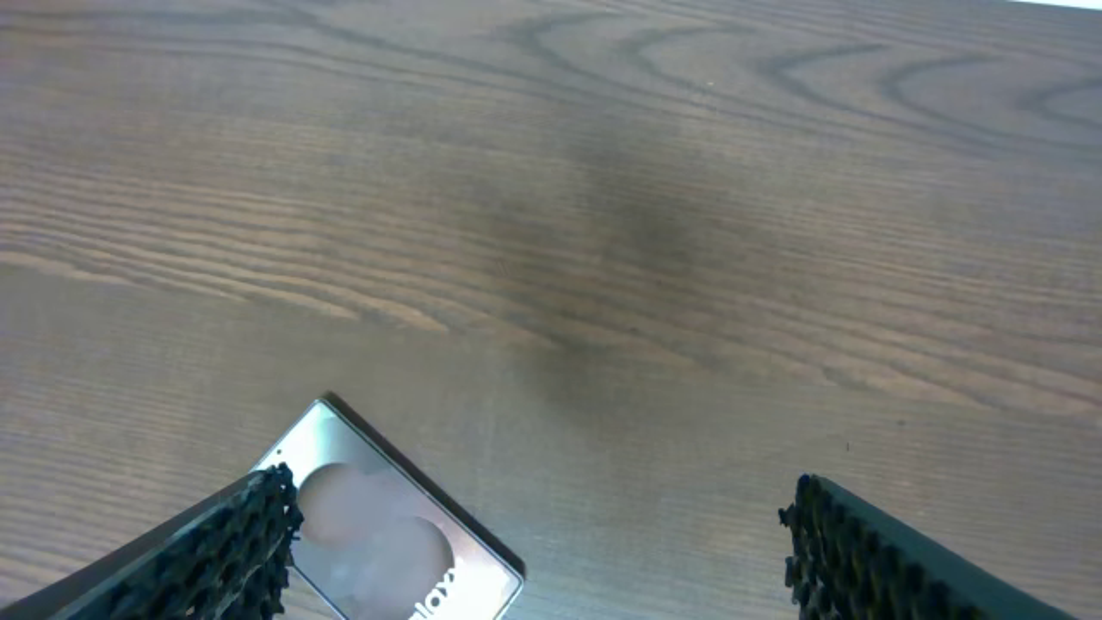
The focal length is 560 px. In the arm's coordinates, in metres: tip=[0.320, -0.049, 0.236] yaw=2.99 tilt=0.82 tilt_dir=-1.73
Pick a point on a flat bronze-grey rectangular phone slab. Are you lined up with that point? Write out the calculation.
Flat bronze-grey rectangular phone slab: pixel (388, 534)
Going straight down, the gripper lands at: (545, 521)
Gap right in the image: about -0.088 m
Gap up in the image: about -0.008 m
Image right, in the arm's axes = (cos(yaw), sin(yaw)) = (cos(2.99), sin(2.99)) = (-0.989, 0.151)
Image up, in the arm's axes = (-sin(yaw), cos(yaw)) = (-0.151, -0.989)
Move = gap right * image right + gap up * image up = -0.088 * (-0.989, 0.151) + (-0.008) * (-0.151, -0.989) = (0.088, -0.005) m
Goal = tip + move = (0.320, -0.049) + (0.088, -0.005) = (0.408, -0.054) m
Distance to move = sqrt(0.088^2 + (-0.005)^2) = 0.088 m
Lined up (within 0.02 m)? 0.088 >= 0.02, so no
